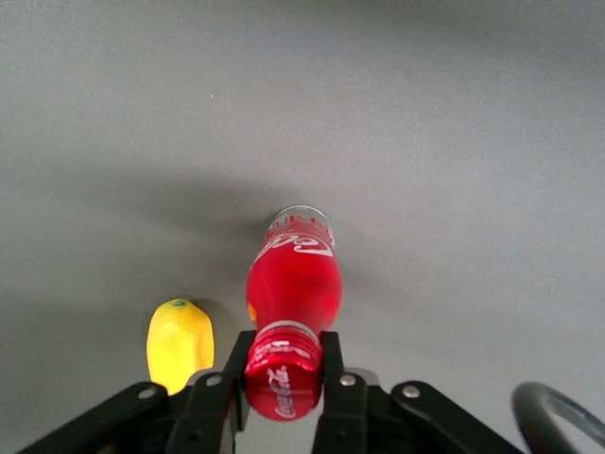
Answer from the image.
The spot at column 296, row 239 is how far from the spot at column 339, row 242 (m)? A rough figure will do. 0.11
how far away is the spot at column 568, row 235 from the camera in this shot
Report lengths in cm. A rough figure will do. 29
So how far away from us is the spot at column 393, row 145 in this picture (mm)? 271
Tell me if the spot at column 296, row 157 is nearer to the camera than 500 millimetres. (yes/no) Yes.
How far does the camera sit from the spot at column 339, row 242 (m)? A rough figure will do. 0.29
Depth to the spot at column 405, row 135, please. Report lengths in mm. 270
